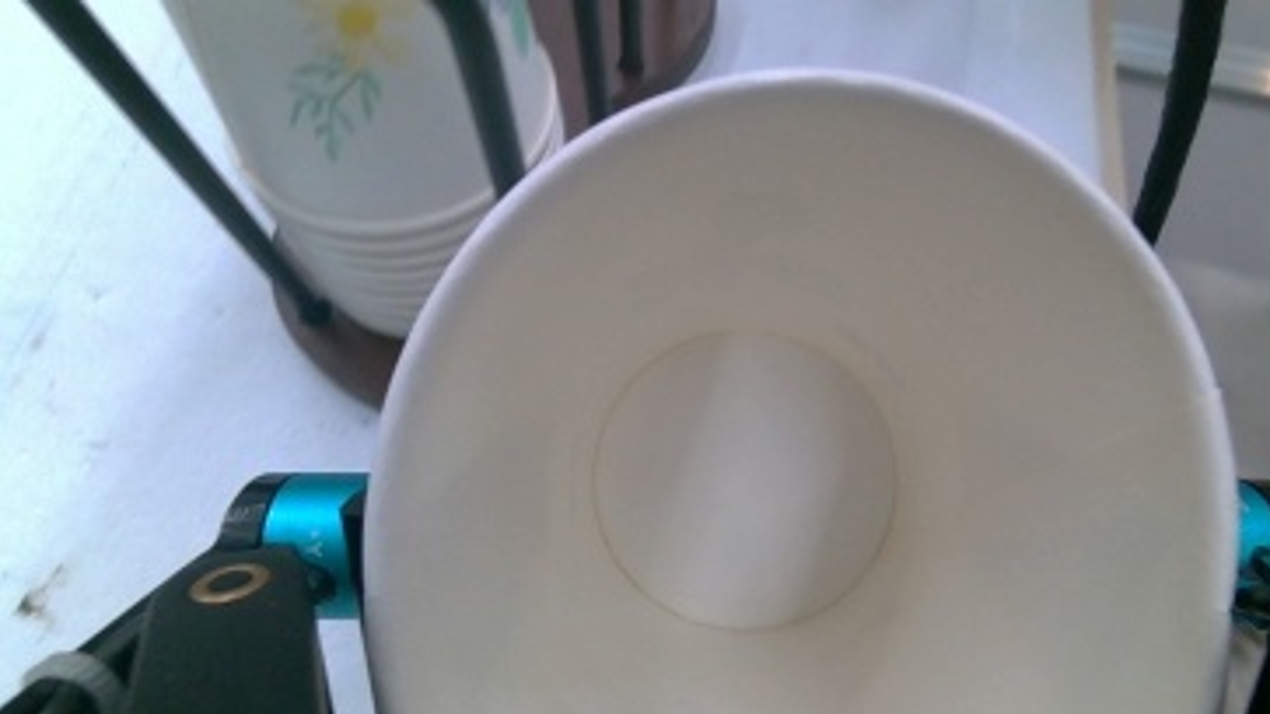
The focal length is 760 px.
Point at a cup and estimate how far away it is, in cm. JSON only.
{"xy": [781, 491], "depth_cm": 12.3}
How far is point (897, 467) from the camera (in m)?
0.12
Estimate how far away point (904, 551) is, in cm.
11.5
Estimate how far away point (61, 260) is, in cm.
22.1
